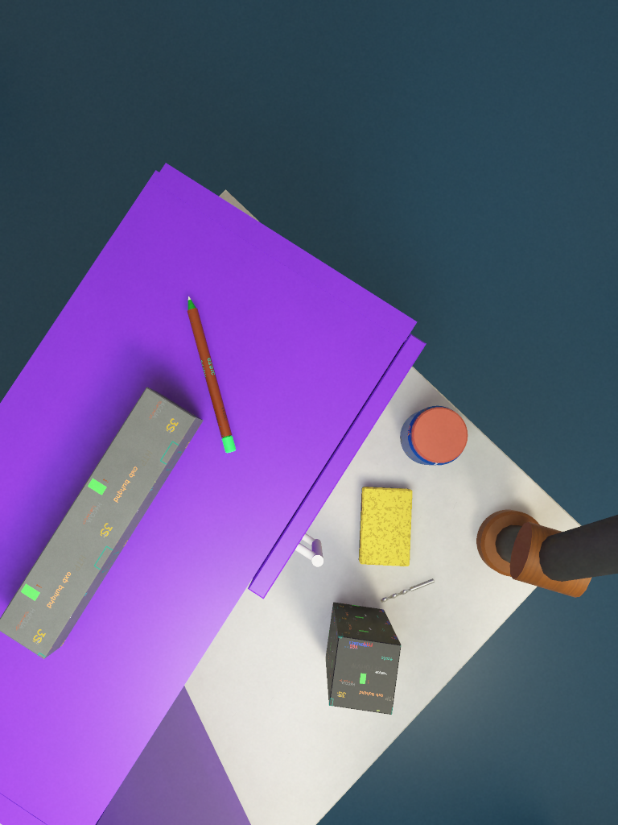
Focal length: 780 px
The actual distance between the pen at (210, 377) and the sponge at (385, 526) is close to fifty centimetres.
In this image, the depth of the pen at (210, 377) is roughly fifty-seven centimetres.
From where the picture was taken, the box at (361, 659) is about eighty-three centimetres away.
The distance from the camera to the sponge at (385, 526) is one hundred one centimetres.
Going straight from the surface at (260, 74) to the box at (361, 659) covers one hundred sixty-three centimetres.
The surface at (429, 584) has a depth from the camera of one hundred two centimetres.
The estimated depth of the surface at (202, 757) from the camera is ninety-five centimetres.
